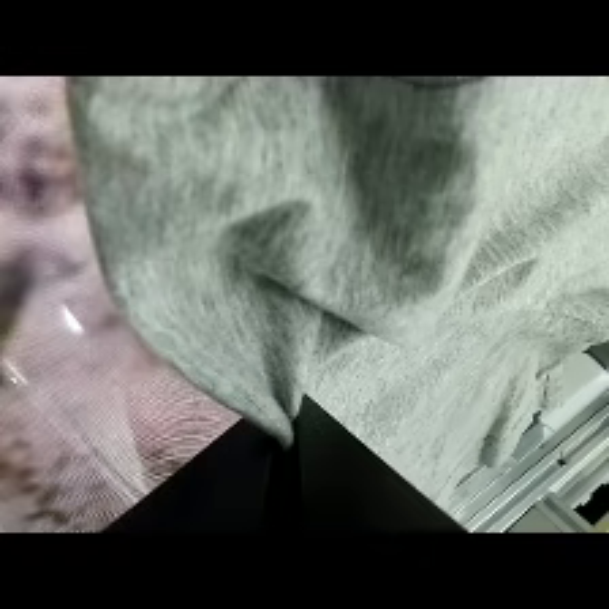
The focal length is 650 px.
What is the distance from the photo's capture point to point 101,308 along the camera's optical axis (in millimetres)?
132

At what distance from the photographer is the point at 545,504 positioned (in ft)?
1.572

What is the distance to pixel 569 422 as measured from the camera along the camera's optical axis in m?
0.466

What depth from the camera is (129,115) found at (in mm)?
111

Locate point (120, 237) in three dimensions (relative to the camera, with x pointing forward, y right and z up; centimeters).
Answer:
(12.4, -3.1, 1.5)

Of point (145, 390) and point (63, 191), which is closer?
point (63, 191)

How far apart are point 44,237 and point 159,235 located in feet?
0.074

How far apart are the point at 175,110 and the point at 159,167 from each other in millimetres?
11

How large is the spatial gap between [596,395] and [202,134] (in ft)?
1.385

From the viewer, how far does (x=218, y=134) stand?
0.406 ft

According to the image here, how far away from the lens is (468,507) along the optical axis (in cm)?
43.0

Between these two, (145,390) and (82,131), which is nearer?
(82,131)

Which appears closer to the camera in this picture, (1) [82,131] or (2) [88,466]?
(1) [82,131]

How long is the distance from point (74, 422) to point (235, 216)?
59mm

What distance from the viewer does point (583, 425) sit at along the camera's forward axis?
1.628 feet

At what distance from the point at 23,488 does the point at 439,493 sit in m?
0.273

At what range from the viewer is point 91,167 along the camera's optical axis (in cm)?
11.2

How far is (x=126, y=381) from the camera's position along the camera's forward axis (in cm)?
14.8

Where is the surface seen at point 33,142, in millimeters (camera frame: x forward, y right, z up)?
(104, -40, 27)

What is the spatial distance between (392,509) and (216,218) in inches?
2.63

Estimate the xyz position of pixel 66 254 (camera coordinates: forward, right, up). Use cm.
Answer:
(11.9, -4.0, 1.1)
